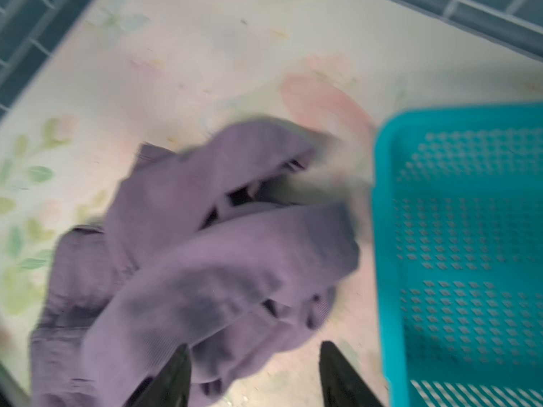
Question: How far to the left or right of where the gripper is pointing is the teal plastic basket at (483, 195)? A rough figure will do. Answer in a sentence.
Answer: I need to move sideways to line up with the teal plastic basket at (483, 195), and the move is 28 centimeters to the right.

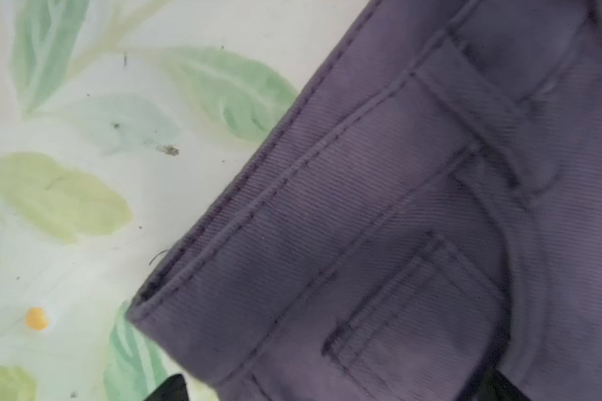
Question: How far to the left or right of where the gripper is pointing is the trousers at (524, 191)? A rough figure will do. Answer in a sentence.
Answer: I need to move sideways to line up with the trousers at (524, 191), and the move is 7 centimeters to the right.

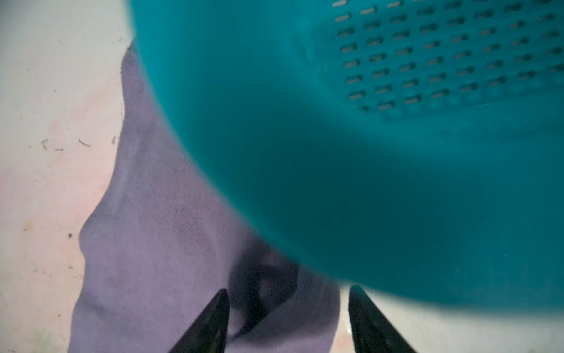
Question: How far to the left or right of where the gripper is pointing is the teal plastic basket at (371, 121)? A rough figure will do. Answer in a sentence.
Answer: I need to move sideways to line up with the teal plastic basket at (371, 121), and the move is 5 centimeters to the right.

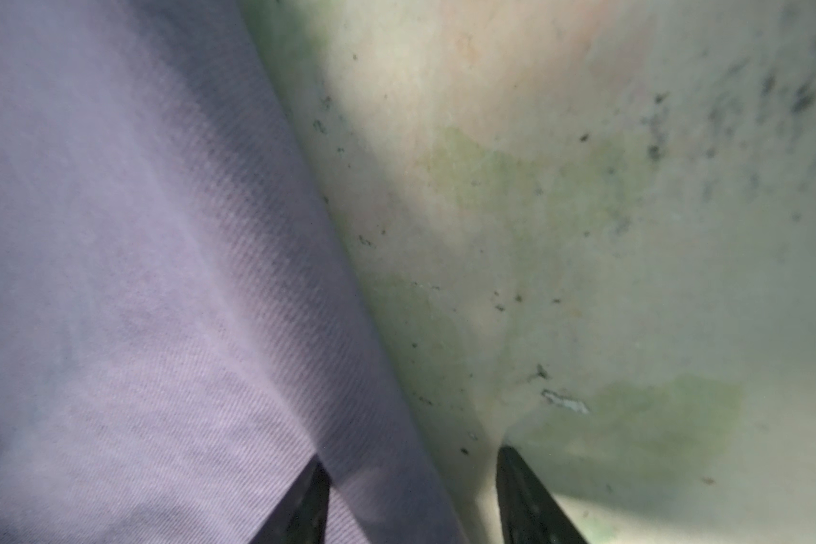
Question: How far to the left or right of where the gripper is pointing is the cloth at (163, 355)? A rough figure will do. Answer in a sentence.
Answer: I need to move sideways to line up with the cloth at (163, 355), and the move is 7 centimeters to the left.

